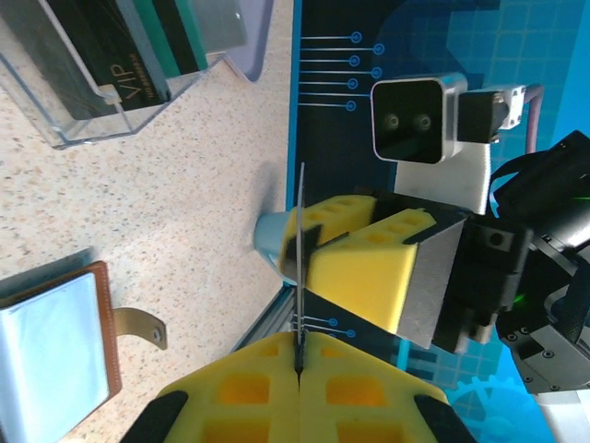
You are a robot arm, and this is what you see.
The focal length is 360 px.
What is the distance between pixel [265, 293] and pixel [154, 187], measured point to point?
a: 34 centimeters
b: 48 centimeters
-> a
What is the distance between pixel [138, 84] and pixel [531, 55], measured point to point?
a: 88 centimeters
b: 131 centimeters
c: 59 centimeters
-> c
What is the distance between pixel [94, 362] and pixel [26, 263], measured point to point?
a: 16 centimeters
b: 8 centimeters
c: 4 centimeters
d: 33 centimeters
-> b
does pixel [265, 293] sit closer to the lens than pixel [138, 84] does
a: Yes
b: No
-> b
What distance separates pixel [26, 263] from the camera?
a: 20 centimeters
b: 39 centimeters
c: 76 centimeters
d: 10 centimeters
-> a
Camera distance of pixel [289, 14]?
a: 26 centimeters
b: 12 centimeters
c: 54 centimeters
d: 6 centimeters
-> c
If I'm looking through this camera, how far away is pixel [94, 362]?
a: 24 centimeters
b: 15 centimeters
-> a
